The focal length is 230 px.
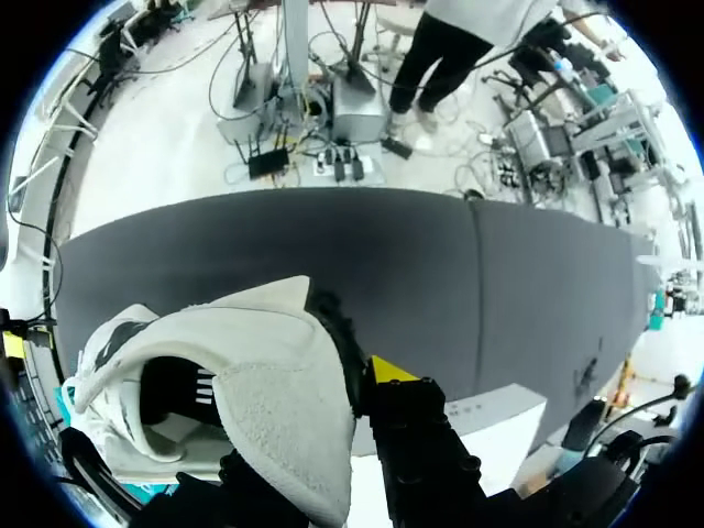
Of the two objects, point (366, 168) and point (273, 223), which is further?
point (366, 168)

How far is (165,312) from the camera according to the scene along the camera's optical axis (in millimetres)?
300

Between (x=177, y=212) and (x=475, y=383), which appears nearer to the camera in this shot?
(x=177, y=212)

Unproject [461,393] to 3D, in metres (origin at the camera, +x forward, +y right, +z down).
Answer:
(0.351, 0.198, 0.225)

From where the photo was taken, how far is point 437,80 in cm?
86.1

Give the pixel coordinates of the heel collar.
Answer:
(265, 385)

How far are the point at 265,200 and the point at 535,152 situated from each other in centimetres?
169.3

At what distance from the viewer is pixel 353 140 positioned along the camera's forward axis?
1.002 metres

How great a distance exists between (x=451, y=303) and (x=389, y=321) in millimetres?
110

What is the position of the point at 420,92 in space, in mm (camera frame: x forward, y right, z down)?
(1043, 401, -1060)

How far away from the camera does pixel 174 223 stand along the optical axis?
0.310 meters

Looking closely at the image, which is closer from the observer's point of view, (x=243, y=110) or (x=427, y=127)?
(x=243, y=110)

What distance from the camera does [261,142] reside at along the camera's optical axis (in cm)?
95.0

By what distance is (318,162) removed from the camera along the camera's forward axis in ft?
3.189

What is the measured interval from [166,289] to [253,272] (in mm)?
176

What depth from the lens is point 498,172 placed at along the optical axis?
1239 millimetres

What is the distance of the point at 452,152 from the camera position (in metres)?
1.218

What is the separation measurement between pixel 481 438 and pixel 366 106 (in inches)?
44.97
